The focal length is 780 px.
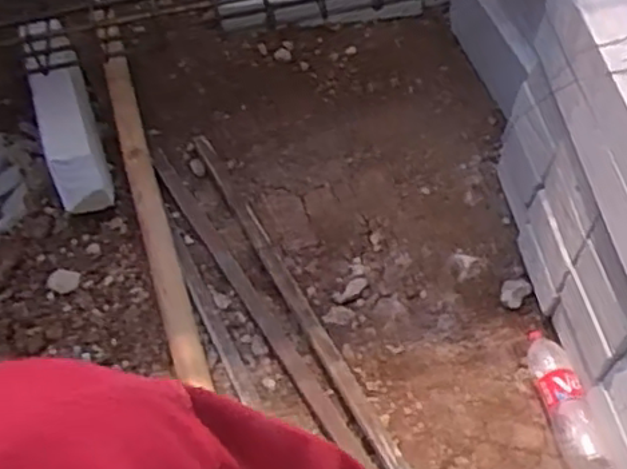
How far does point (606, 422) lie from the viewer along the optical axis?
4.883 ft

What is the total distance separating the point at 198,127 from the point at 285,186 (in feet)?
0.959

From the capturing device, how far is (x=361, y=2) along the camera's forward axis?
1765mm

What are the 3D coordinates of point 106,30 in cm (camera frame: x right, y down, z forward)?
(-45.6, -45.0, 171.5)

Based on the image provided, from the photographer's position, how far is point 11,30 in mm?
1630

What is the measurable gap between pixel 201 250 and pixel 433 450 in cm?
67.3

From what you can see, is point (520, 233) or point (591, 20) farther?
point (520, 233)

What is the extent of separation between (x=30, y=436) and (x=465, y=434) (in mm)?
1452

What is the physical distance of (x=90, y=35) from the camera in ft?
5.458

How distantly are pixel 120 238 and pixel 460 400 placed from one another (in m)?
0.821

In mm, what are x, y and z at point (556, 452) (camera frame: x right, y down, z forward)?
(479, 429, 1556)

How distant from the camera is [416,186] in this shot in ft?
6.334

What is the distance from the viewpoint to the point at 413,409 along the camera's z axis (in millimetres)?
1607

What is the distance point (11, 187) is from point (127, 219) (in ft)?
1.068

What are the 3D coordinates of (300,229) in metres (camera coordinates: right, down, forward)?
(-0.031, -0.013, 1.838)

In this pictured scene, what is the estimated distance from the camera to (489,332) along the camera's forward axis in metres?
1.751

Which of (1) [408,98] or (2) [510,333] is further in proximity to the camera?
(1) [408,98]

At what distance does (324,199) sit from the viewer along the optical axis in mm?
1891

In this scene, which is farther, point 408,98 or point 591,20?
point 408,98

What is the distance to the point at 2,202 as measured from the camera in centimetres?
186.9

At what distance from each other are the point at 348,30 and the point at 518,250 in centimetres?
86.7

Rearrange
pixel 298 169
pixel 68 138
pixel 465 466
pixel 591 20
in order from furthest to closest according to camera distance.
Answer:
1. pixel 298 169
2. pixel 68 138
3. pixel 465 466
4. pixel 591 20

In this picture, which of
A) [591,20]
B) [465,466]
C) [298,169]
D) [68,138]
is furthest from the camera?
[298,169]
